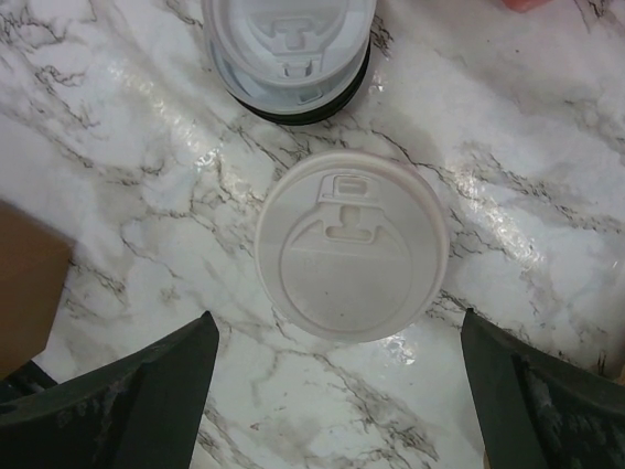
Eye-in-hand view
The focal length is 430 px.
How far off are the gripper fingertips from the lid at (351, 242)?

0.049 m

